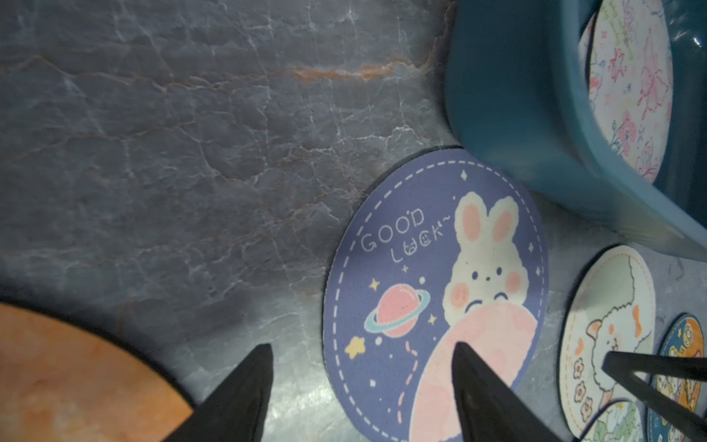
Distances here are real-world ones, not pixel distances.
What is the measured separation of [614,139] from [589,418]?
0.238 metres

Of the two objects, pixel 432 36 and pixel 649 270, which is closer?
pixel 432 36

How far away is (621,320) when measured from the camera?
0.244 meters

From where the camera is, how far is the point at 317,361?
122mm

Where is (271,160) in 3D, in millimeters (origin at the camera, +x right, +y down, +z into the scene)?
(-36, -24, 109)

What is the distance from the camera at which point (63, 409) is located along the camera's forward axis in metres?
0.082

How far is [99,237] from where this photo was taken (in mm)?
88

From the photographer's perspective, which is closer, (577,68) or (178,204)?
(577,68)

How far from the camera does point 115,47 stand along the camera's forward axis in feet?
0.282

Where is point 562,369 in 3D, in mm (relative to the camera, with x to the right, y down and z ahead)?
(173, 119, 207)

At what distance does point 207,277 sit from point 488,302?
6.53 inches

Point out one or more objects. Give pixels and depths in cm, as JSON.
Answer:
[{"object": "coaster", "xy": [432, 291], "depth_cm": 14.7}]

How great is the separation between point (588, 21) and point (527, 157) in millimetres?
183

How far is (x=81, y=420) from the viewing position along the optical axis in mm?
84

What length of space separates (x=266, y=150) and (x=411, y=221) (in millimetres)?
82

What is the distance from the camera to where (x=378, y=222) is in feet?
0.427

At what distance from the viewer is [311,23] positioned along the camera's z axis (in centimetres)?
11.2

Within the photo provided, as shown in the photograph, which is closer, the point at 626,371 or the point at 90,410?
the point at 90,410
